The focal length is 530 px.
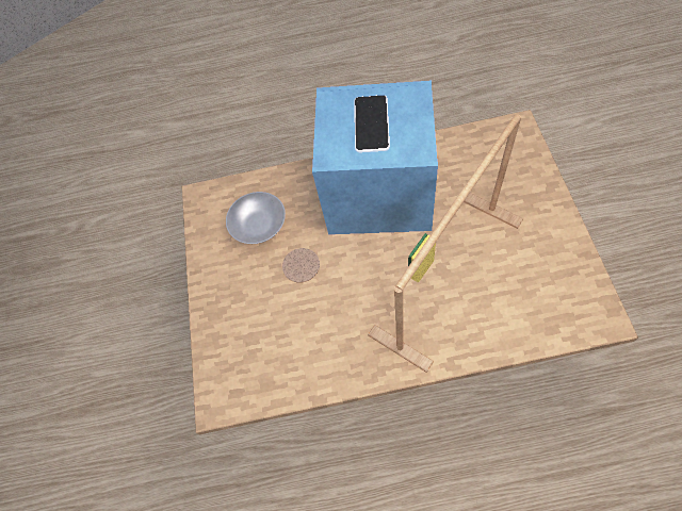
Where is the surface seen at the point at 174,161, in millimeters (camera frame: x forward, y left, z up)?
(2695, 848, 479)

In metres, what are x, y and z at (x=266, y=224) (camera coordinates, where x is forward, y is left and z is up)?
(1.421, 0.199, 0.084)

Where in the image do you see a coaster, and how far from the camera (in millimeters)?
(301, 265), 1354 millimeters

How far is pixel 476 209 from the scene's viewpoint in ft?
4.523

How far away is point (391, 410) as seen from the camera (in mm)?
2026

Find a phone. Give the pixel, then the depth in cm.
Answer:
[371, 124], 117.6 cm

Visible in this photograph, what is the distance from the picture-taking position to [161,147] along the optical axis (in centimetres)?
274.6

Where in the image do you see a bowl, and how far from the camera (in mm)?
[255,217], 1435 mm

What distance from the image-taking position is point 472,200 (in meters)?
1.378

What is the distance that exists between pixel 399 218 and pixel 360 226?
10.2cm

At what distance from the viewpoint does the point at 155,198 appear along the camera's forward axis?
260.1 centimetres

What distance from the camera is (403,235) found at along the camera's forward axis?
4.482ft

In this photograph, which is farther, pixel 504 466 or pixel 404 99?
pixel 504 466

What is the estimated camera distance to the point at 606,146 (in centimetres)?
246.0

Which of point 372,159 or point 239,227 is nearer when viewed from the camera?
point 372,159

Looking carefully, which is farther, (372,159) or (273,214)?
(273,214)

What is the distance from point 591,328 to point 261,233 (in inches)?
33.02

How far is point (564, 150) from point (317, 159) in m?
1.734

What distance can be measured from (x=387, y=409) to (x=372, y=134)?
1.222m

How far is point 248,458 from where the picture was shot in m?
2.002
